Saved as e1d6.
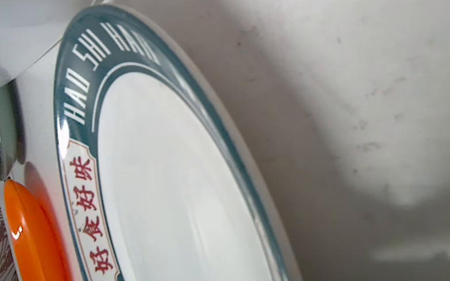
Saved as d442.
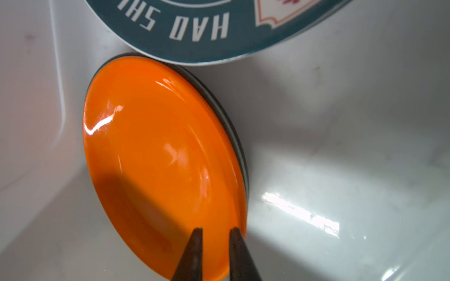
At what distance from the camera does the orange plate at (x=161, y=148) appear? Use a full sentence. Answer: The z-distance from the camera to the orange plate at (x=161, y=148) is 13.4 cm.
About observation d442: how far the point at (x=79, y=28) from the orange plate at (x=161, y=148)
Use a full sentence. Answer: The segment joining the point at (x=79, y=28) and the orange plate at (x=161, y=148) has a length of 10.0 cm.
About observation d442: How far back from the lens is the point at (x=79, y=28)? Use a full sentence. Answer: The point at (x=79, y=28) lies at roughly 12.9 cm from the camera.
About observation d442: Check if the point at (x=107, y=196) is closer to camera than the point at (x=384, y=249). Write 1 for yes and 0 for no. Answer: 0
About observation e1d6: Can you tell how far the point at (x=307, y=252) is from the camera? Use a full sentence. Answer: The distance between the camera and the point at (x=307, y=252) comes out to 10.0 cm.
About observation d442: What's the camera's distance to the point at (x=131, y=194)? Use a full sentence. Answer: The range from the camera to the point at (x=131, y=194) is 16.4 cm.
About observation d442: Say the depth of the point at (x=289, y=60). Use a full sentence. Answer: The camera sees the point at (x=289, y=60) at a depth of 9.6 cm.
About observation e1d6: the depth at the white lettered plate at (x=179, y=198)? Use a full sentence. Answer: Relative to the camera, the white lettered plate at (x=179, y=198) sits at a depth of 14.5 cm.
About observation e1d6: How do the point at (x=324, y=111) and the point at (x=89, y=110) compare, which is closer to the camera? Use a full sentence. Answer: Of the point at (x=324, y=111) and the point at (x=89, y=110), nearest the camera position is the point at (x=324, y=111).
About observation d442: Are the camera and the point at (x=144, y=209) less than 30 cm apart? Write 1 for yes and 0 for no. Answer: 1
